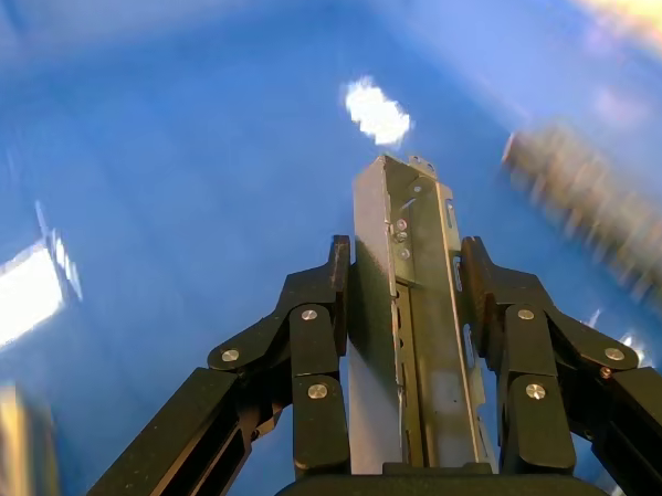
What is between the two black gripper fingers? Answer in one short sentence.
A long metal channel-shaped piece is held between them.
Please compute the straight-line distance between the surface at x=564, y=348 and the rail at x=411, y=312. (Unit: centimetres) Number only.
5.1
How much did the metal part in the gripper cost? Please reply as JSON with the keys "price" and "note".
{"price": null, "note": "The photo doesn't show what the metal part cost, so I can't tell."}
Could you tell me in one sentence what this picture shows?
A black robotic gripper holds a long, silvery metal channel with holes and slots above a blurry, shiny blue surface, with other blurred objects near the edges.
